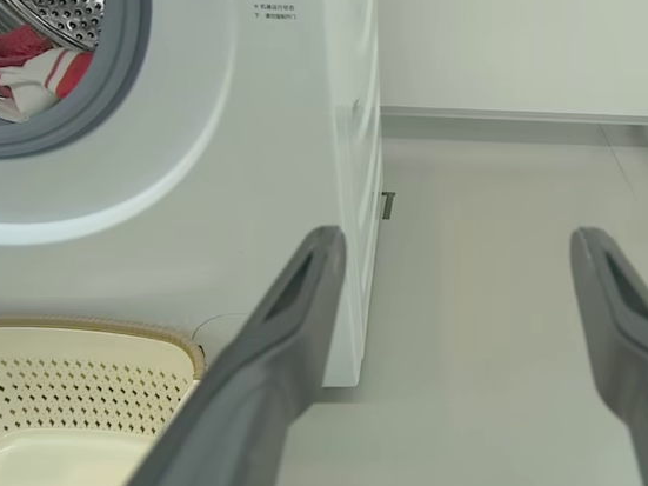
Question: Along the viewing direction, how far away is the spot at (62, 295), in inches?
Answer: ~22.2 inches

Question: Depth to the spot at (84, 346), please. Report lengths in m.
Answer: ~0.570 meters

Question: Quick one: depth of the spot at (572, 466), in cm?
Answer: ~54.1 centimeters

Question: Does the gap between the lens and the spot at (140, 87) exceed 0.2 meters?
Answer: Yes

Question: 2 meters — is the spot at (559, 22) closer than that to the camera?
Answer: Yes

